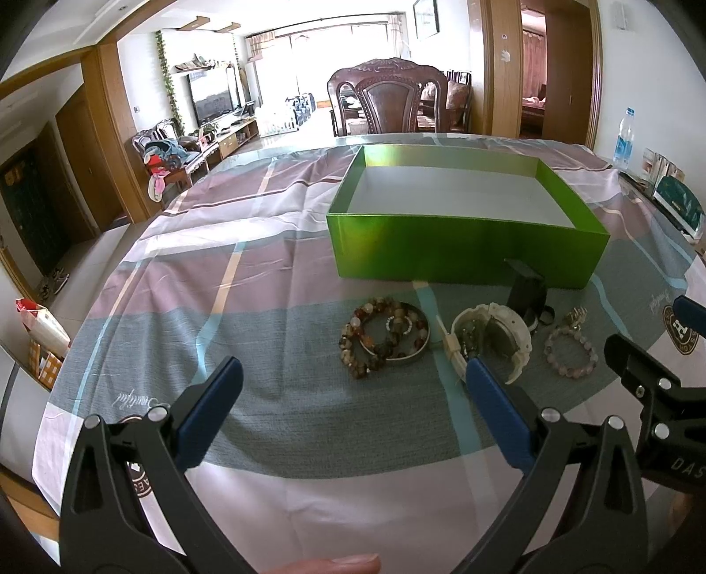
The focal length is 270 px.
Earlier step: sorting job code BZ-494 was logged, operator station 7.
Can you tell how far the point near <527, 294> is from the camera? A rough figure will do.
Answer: 167 millimetres.
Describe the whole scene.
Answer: A table with a striped cloth holds an open green box, with beaded bracelets, a bangle and a white watch in front of it. Black gripper parts with blue pads reach in from the bottom and right. Behind the table are a carved wooden chair and a bright living room with a television.
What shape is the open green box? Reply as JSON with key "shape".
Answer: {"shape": "rectangular"}
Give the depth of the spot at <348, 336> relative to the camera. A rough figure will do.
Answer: 211 millimetres.
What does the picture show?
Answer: A gripper's view of an open box and some jewellery on a cloth-covered dining table in a home.
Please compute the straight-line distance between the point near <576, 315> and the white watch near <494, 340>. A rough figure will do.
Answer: 105 millimetres.
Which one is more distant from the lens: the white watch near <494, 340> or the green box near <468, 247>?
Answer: The green box.
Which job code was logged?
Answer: BZ-494
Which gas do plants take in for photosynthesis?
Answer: Carbon dioxide
